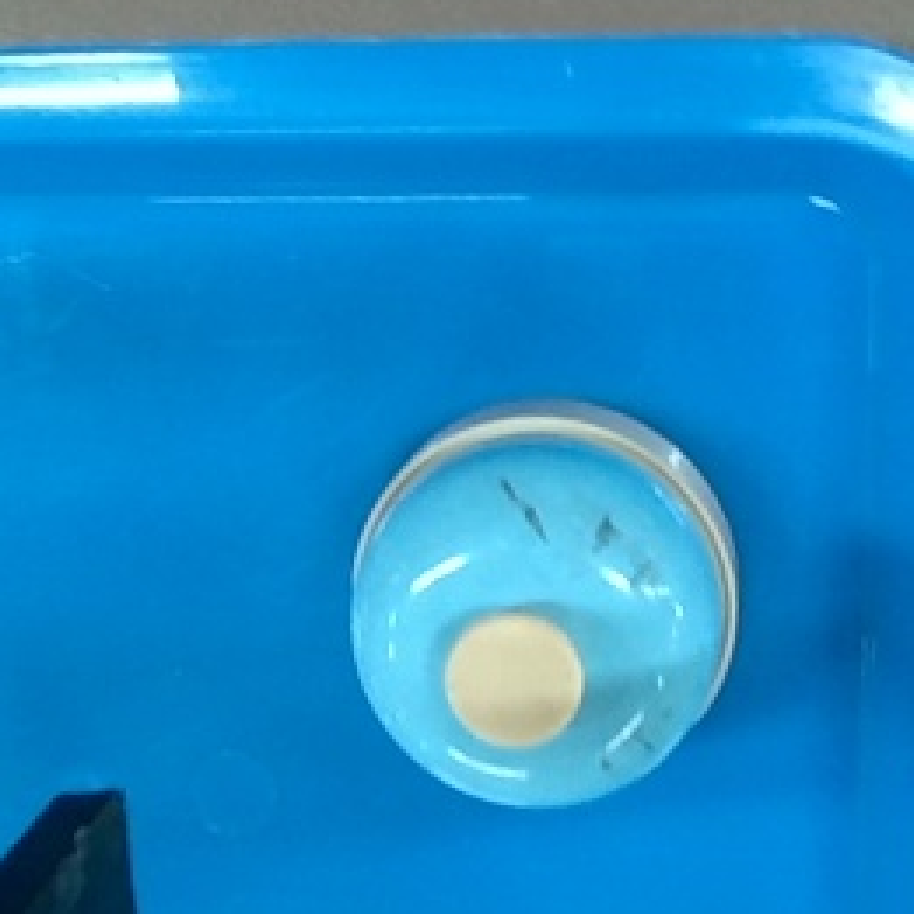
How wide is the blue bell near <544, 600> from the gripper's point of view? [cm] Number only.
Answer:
5.9
